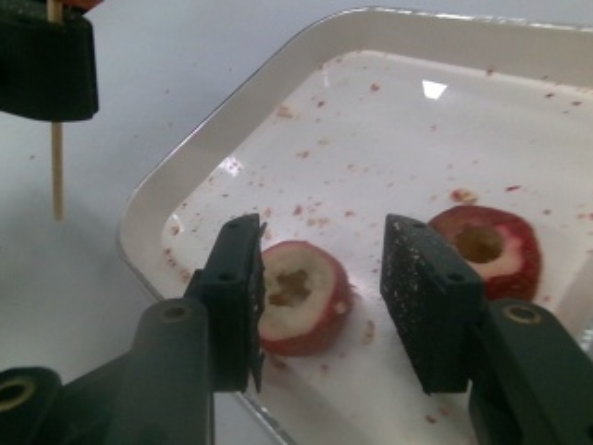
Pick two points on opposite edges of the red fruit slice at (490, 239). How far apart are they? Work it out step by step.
Physical span ≈ 2.7 cm
Edge pixels: (465, 207), (534, 294)
Span in pixels = √((534 − 465)² + (294 − 207)²) = 111 px
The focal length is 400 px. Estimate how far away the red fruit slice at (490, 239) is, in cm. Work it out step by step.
Distance from the camera = focal length × physical span / span in pixels = 400 × 2.7 / 111 = 9.7 cm
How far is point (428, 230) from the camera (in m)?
0.087
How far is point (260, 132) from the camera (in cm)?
18.3
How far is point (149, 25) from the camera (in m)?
0.320
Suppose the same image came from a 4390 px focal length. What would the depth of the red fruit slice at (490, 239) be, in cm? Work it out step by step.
Distance from the camera = focal length × physical span / span in pixels = 4390 × 2.7 / 111 = 106.8 cm
